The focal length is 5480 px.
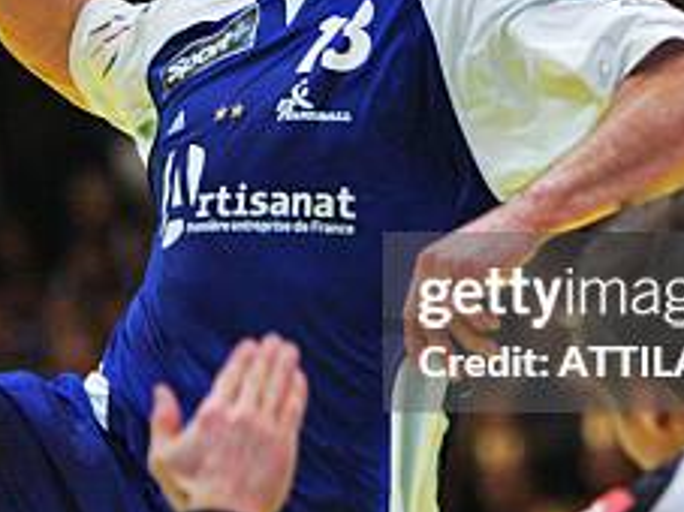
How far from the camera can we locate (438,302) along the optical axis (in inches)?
403

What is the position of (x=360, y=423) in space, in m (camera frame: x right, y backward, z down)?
(0.04, -11.84, 0.36)

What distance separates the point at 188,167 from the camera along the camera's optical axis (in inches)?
479

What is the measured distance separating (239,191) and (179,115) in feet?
1.97

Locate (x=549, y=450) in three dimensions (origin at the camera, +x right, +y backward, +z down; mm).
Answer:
(1003, -26525, 938)

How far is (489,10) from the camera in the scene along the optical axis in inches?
459

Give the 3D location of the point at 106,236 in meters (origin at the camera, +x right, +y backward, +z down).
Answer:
(-1.49, -34.86, -0.12)

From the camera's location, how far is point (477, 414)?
26.2m

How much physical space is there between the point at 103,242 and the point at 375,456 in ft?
75.1

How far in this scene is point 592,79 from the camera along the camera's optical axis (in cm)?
1120

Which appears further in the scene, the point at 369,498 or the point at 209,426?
the point at 369,498

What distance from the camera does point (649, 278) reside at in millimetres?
10582

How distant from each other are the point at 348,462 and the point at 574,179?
1.38 meters

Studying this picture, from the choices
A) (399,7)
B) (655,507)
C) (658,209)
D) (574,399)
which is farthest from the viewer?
(574,399)

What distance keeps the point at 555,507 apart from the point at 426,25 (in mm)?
13851

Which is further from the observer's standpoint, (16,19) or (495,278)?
(16,19)

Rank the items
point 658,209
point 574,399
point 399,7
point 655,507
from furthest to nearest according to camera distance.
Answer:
point 574,399, point 399,7, point 658,209, point 655,507

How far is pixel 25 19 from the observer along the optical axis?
1361cm

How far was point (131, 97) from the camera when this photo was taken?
13.0m

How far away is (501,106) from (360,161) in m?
0.35

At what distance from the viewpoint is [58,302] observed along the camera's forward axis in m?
32.9

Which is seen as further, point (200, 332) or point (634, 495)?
point (200, 332)

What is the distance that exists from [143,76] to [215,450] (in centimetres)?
441
